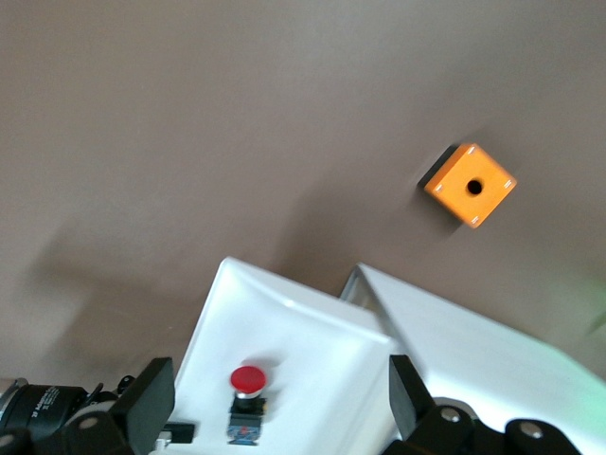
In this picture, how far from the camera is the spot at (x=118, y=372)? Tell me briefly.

The distance between the lens and the spot at (x=118, y=372) is 0.565 m.

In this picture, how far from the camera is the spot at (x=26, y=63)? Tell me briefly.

The distance between the lens and the spot at (x=26, y=63) is 0.458 m.

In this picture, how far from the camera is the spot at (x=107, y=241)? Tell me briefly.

The distance between the lens and the spot at (x=107, y=241) is 0.514 m.

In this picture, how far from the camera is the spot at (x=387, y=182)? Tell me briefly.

The distance between the lens and the spot at (x=387, y=182) is 0.506 m.

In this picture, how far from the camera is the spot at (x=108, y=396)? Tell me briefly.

The distance between the lens and the spot at (x=108, y=396) is 0.401 m.

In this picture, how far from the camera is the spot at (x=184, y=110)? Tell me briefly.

The distance between the lens and the spot at (x=184, y=110) is 0.477 m.

